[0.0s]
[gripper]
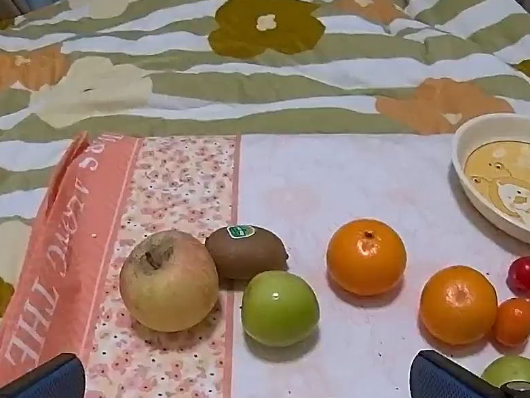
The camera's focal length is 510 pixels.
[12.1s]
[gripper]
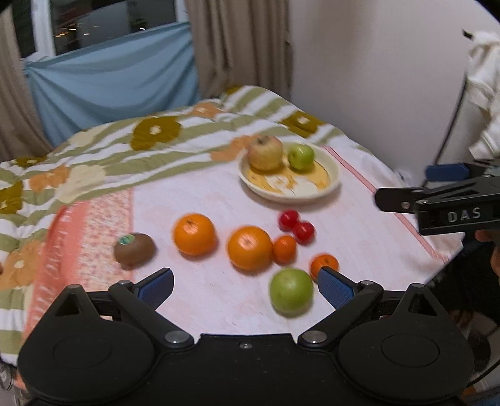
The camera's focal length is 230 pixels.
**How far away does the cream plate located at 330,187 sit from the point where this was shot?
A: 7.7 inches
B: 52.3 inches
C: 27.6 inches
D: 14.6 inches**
D

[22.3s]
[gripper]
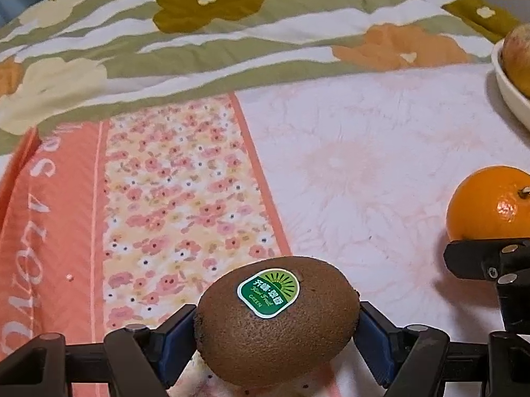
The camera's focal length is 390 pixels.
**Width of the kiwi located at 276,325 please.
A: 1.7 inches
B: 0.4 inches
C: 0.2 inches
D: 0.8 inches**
A

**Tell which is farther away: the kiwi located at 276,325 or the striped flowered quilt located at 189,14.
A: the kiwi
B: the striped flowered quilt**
B

